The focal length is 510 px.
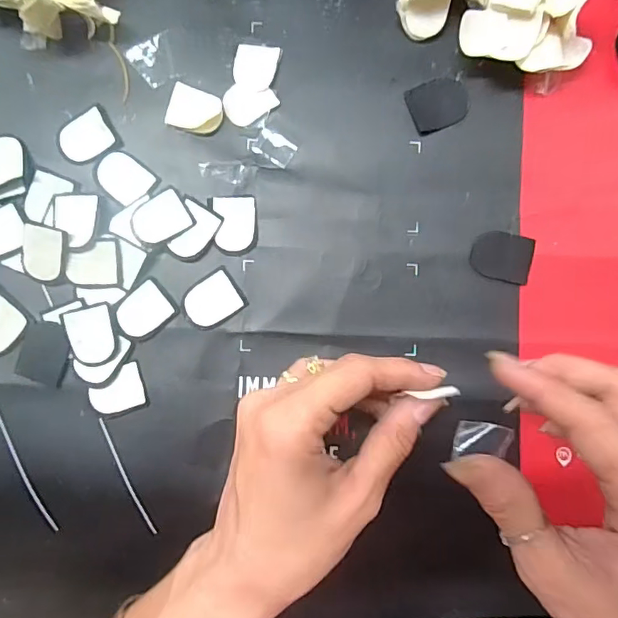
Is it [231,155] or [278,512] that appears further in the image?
[231,155]

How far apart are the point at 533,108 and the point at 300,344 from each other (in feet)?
0.629

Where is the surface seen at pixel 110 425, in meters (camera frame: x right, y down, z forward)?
(-0.113, 0.066, 0.294)

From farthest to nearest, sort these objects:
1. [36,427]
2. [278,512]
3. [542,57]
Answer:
[36,427]
[542,57]
[278,512]

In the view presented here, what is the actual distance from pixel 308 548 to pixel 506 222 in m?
0.205

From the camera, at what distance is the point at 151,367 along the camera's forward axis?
295 millimetres

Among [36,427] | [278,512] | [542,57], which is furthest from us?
[36,427]

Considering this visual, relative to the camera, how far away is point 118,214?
29.2 centimetres

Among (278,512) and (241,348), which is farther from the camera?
(241,348)

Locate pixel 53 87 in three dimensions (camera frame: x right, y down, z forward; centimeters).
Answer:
(-15.0, -13.0, 29.8)

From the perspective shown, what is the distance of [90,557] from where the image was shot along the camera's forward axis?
0.352 metres

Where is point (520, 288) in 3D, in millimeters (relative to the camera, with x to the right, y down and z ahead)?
(122, -12, 291)

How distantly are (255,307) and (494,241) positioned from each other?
142mm

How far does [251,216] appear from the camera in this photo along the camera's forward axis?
0.969 ft

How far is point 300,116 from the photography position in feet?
0.965

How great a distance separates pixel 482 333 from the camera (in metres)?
0.292

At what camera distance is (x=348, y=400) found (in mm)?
205

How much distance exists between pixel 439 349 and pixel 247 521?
0.146 metres

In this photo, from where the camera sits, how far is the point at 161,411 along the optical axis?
0.295m

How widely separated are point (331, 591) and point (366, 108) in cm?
33.9

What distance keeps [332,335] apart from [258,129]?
127mm

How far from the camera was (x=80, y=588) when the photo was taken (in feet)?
1.177

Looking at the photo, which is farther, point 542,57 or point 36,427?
point 36,427
